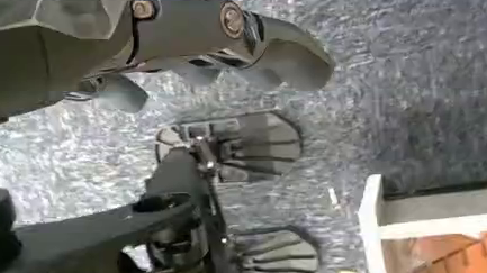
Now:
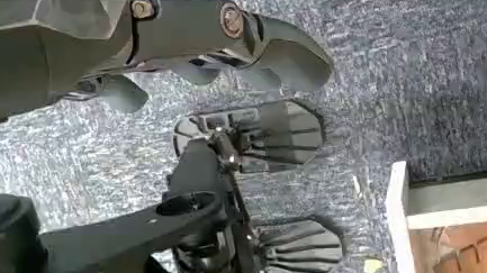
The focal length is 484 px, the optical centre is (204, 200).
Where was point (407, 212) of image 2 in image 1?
[380, 223]
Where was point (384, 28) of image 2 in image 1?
[361, 45]
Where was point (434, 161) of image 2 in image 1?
[407, 175]
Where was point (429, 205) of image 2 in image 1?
[401, 216]
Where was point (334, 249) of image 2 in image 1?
[310, 260]
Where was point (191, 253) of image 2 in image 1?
[165, 249]
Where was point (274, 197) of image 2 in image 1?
[253, 207]
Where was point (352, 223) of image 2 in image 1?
[327, 234]
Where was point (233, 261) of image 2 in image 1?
[206, 258]
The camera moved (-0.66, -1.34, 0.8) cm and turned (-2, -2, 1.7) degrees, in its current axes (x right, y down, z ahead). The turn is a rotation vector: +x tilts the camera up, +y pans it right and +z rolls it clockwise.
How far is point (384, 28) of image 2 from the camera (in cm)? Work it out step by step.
In image 1: (361, 45)
Lens distortion: small
Corrected for the turn = (361, 45) rotated by (2, 2, -1.7) degrees = (377, 19)
Disparity in y = 19 - 28 = -9 px, too small to triangulate
Estimated depth ≈ 59.8 cm
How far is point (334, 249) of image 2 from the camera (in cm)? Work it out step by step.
In image 1: (310, 260)
Lens distortion: small
Corrected for the turn = (310, 260) rotated by (2, 2, -1.7) degrees = (329, 240)
Disparity in y = 240 - 249 = -9 px, too small to triangulate
Estimated depth ≈ 73.4 cm
